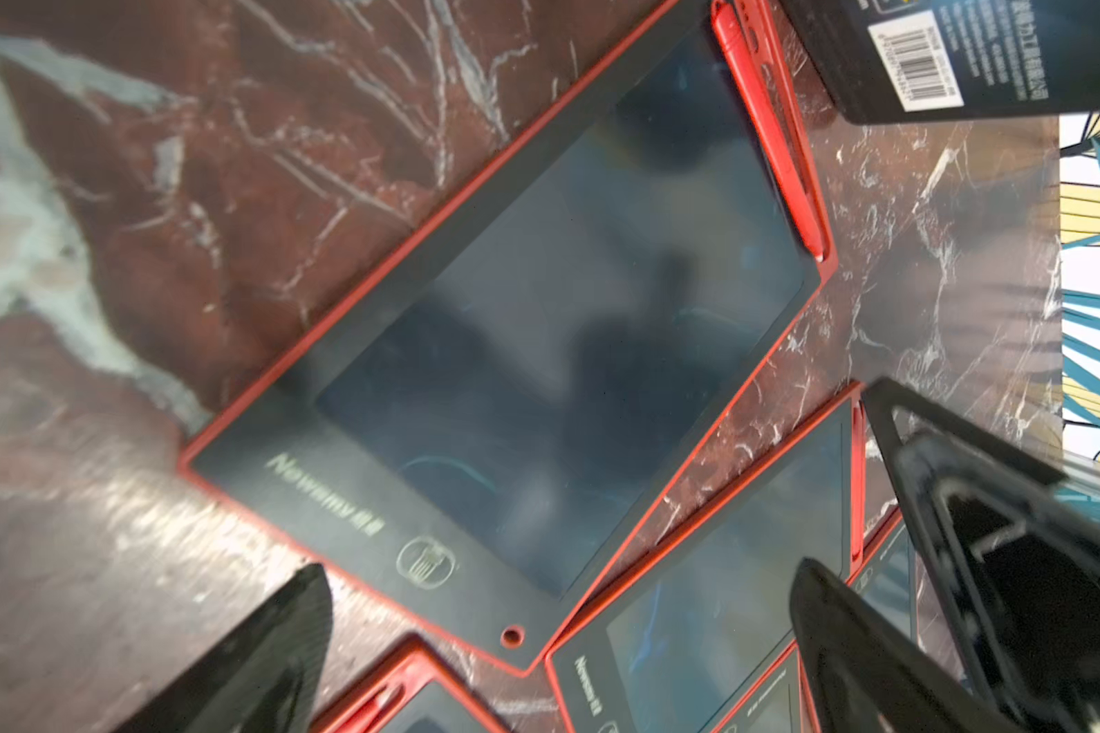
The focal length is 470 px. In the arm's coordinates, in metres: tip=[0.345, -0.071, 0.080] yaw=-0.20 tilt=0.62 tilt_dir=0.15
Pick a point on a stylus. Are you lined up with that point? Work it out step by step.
Stylus: pixel (729, 34)
Going straight down, the gripper lands at: (454, 448)
Offset right in the picture ≈ 0.106 m
Offset up in the picture ≈ 0.120 m
Picture right, in the arm's axes = (cos(yaw), sin(yaw)) = (cos(-0.20), sin(-0.20)) = (0.980, -0.199)
Picture up, in the arm's axes = (-sin(yaw), cos(yaw)) = (0.199, 0.980)
Move = offset right · picture right + offset up · picture up = 0.106 · (0.980, -0.199) + 0.120 · (0.199, 0.980) = (0.128, 0.097) m
Target = tip + move = (0.345, -0.071) + (0.128, 0.097) = (0.473, 0.026) m
Length of the move = √(0.128² + 0.097²) = 0.161 m
Lined up (within 0.02 m)? 0.161 ≥ 0.02, so no
